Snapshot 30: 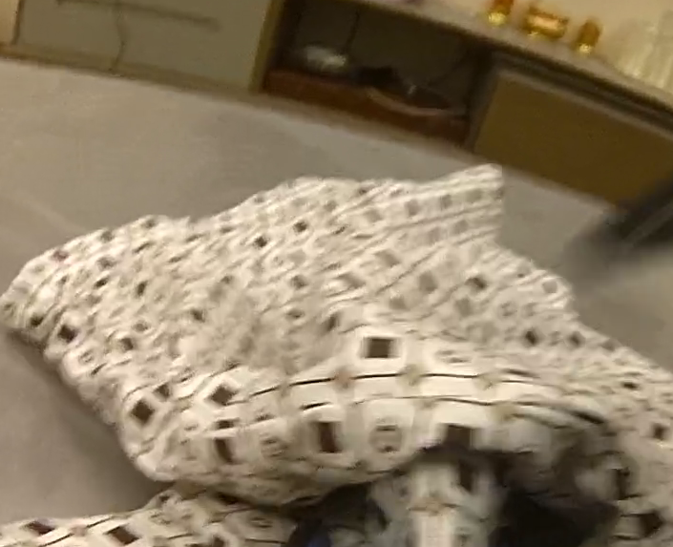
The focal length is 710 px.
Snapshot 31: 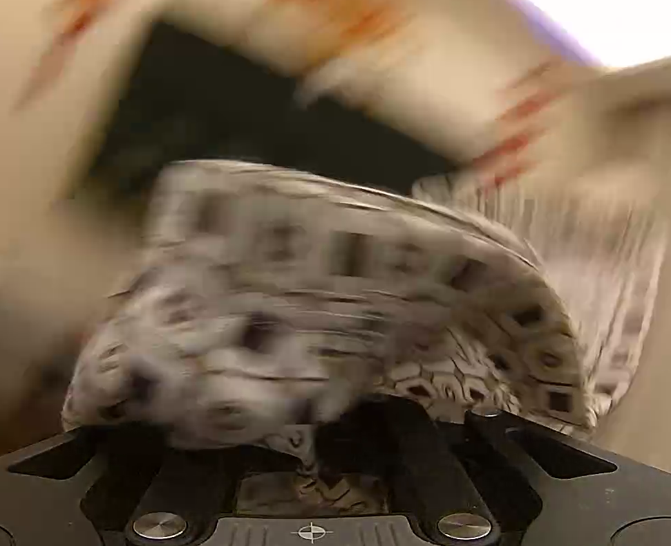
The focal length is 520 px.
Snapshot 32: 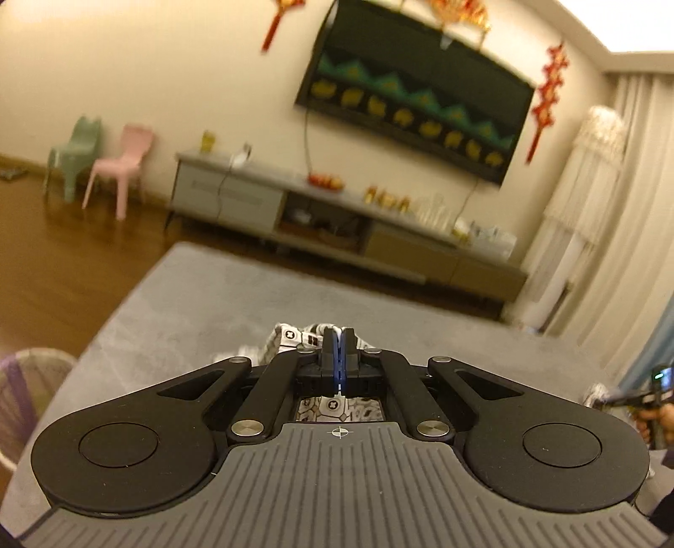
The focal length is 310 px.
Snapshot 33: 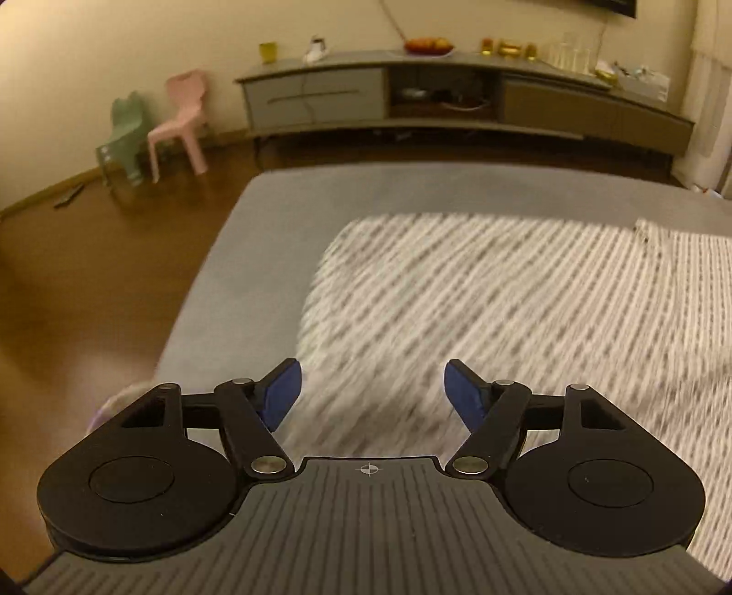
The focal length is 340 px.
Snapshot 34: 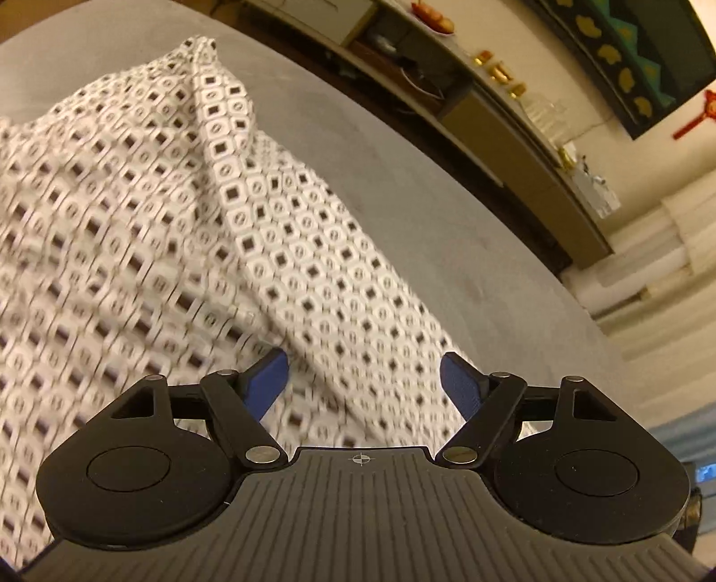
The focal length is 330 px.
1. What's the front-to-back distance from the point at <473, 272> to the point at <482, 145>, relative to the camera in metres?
0.91
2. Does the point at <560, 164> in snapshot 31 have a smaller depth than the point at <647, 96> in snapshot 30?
No
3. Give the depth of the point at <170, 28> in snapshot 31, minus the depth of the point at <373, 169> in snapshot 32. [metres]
-0.26
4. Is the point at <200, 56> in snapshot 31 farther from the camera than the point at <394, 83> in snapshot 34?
Yes
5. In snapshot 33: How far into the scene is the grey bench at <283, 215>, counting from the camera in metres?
0.41
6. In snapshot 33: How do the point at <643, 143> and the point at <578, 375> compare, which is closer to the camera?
point at <578, 375>
